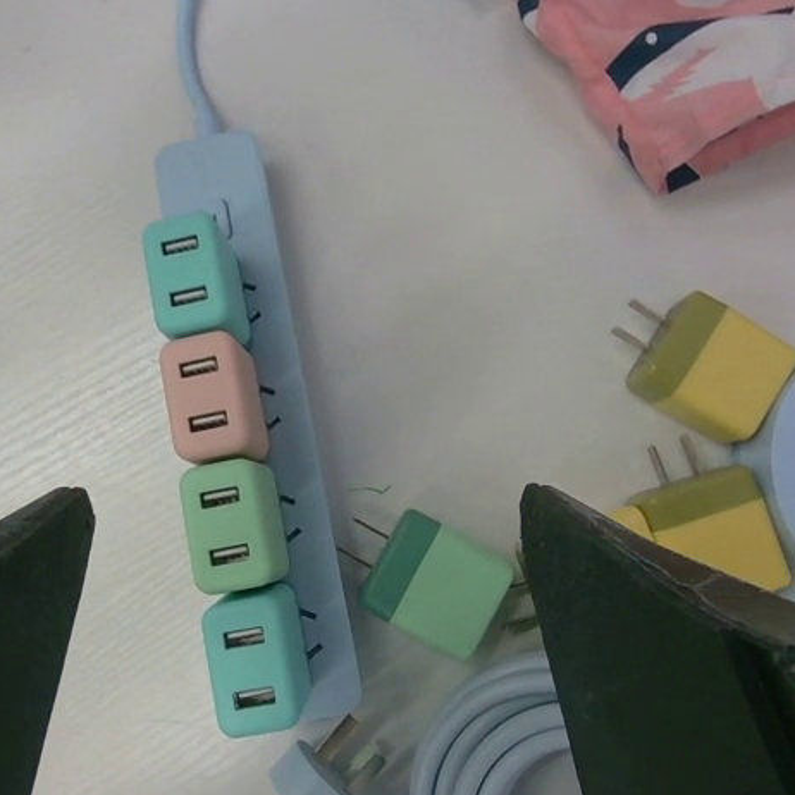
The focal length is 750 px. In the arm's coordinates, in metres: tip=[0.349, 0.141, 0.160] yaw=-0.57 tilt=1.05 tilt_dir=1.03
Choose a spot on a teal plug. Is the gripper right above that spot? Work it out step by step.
Teal plug: pixel (250, 623)
Where the gripper would land: (328, 516)
Error right in the image ≈ -0.022 m
Error up in the image ≈ -0.033 m
Image right, in the arm's axes = (cos(yaw), sin(yaw)) = (cos(-0.57), sin(-0.57)) = (0.842, -0.540)
Image up, in the arm's axes = (-sin(yaw), cos(yaw)) = (0.540, 0.842)
Move = error right × image right + error up × image up = -0.022 × (0.842, -0.540) + (-0.033) × (0.540, 0.842) = (-0.036, -0.016) m
Target = tip + move = (0.349, 0.141) + (-0.036, -0.016) = (0.313, 0.125) m
Length of the move = √((-0.036)² + (-0.016)²) = 0.039 m
Lined up (within 0.02 m)? 0.039 ≥ 0.02, so no
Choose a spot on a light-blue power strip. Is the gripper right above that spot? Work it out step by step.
Light-blue power strip: pixel (209, 167)
Where the gripper would land: (328, 516)
Error right in the image ≈ -0.046 m
Error up in the image ≈ 0.139 m
Image right, in the arm's axes = (cos(yaw), sin(yaw)) = (cos(-0.57), sin(-0.57)) = (0.842, -0.540)
Image up, in the arm's axes = (-sin(yaw), cos(yaw)) = (0.540, 0.842)
Move = error right × image right + error up × image up = -0.046 × (0.842, -0.540) + 0.139 × (0.540, 0.842) = (0.036, 0.142) m
Target = tip + move = (0.349, 0.141) + (0.036, 0.142) = (0.385, 0.283) m
Length of the move = √(0.036² + 0.142²) = 0.146 m
Lined up (within 0.02 m)? 0.146 ≥ 0.02, so no
